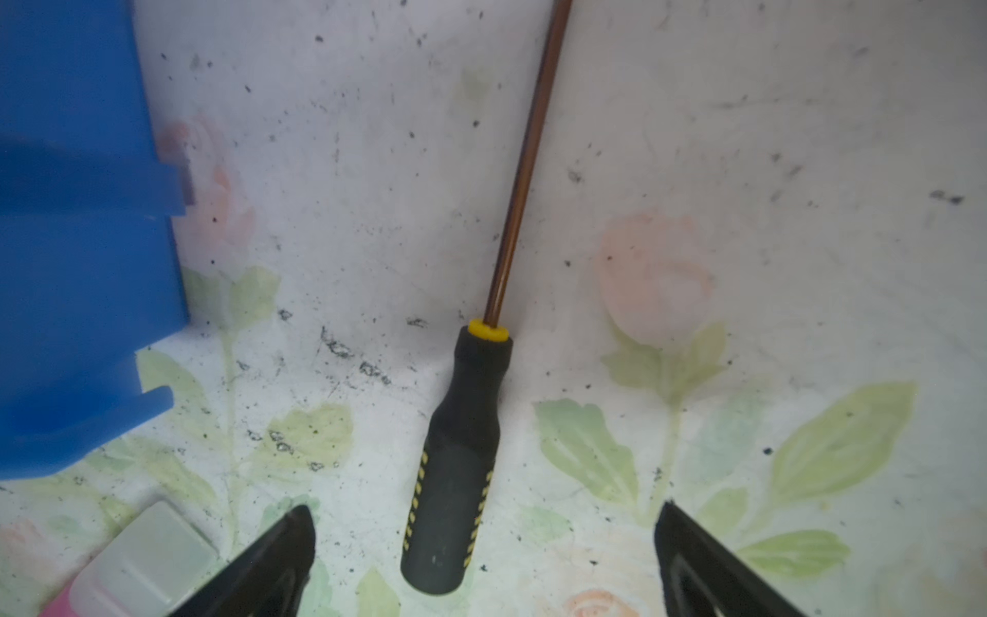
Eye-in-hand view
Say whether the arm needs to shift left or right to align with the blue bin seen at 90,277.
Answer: Left, as far as I can tell.
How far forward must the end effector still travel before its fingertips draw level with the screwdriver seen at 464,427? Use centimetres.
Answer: 2.3 cm more.
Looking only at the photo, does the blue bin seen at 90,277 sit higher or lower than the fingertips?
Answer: In the photo, the blue bin seen at 90,277 appears higher than the fingertips.
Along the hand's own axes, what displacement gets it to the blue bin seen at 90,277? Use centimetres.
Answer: The gripper should go 11.7 cm to the left, 5.2 cm up and 3.2 cm forward.
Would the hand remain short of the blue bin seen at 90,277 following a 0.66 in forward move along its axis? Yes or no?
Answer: yes
